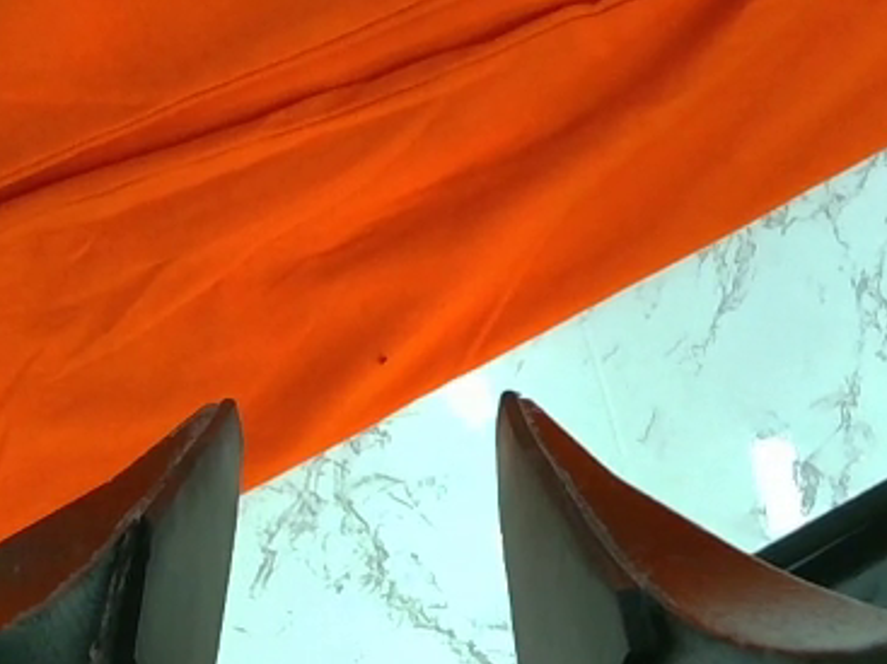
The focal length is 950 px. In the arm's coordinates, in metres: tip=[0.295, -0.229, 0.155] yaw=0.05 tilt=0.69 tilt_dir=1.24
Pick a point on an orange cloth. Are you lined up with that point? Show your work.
Orange cloth: at (66, 83)
Where the gripper would land if it went straight down: (233, 260)
Error right in the picture ≈ -0.042 m
Error up in the picture ≈ 0.051 m
Picture right, in the arm's axes = (cos(yaw), sin(yaw)) = (cos(0.05), sin(0.05)) = (0.999, 0.050)
Picture up, in the arm's axes = (-sin(yaw), cos(yaw)) = (-0.050, 0.999)
Move = error right × picture right + error up × picture up = -0.042 × (0.999, 0.050) + 0.051 × (-0.050, 0.999) = (-0.045, 0.049) m
New position = tip + move = (0.295, -0.229) + (-0.045, 0.049) = (0.250, -0.180) m
Length of the move = √((-0.045)² + 0.049²) = 0.067 m
Lined up (within 0.02 m)? 0.067 ≥ 0.02, so no
